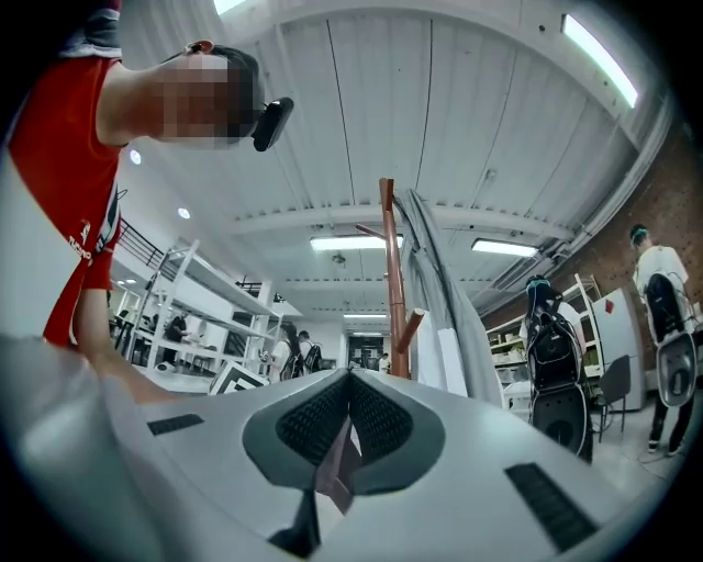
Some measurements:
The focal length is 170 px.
- Which is the closer of the two, point <355, 343> or point <252, 163>?
- point <252, 163>
- Now find how far point <383, 220> is from point <216, 169>. Answer in meters.
- 2.21 m
- Relative to the camera, is point <216, 169> nearer than point <416, 220>? Answer yes or no.
- no
- Okay, point <383, 220> versus point <223, 324>: which one's closer to the camera?
- point <383, 220>
- Let me know the depth of point <205, 271>. Answer in meters.
- 1.38 m
- Please compute the straight-line distance between point <416, 220> and point <252, 163>. Answer in meters.
- 1.92 m
- How far is point <205, 271> from point <223, 324> in meters?
- 0.80 m
